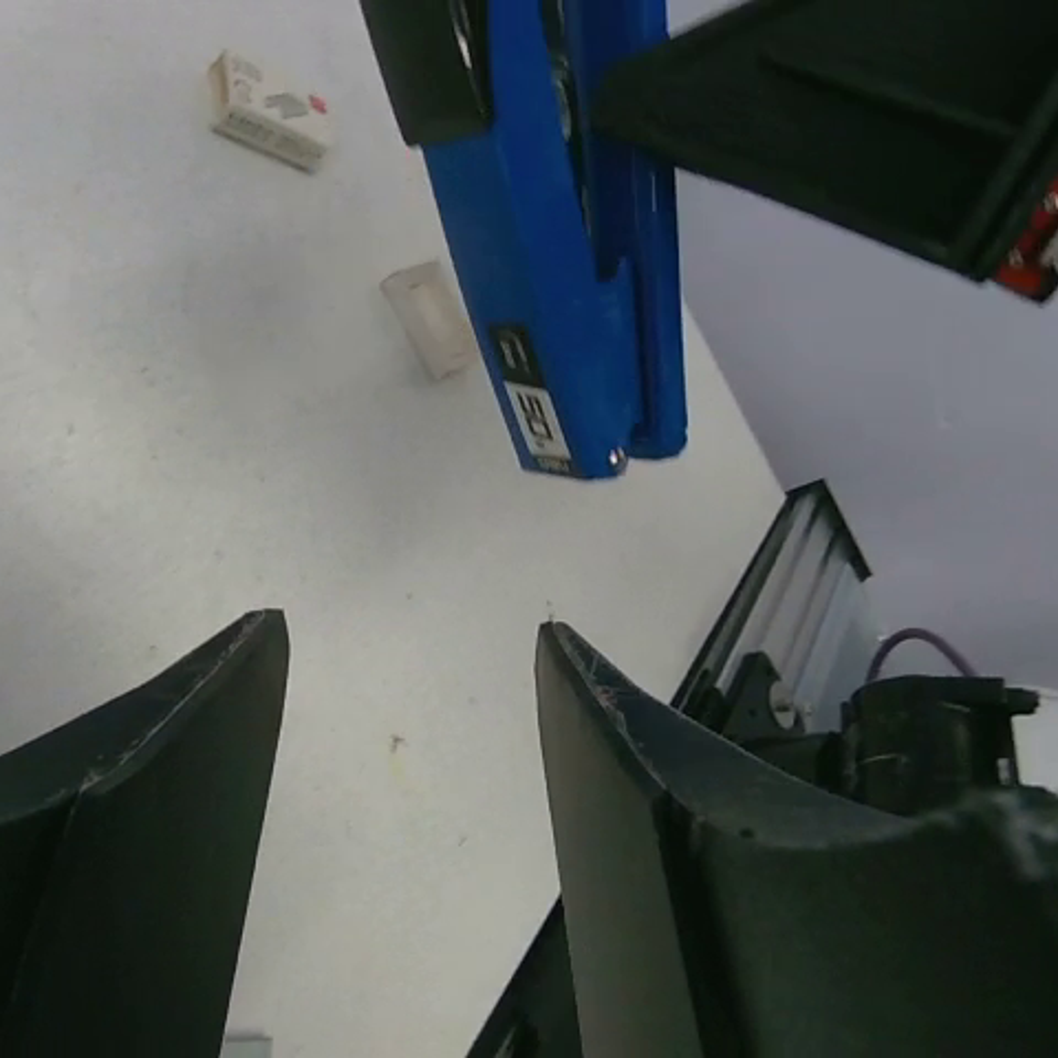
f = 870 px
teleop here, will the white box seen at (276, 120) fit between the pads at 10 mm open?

no

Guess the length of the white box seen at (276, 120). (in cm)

Looks like 5.3 cm.

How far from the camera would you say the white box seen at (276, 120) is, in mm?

The camera is 359 mm from the white box seen at (276, 120).

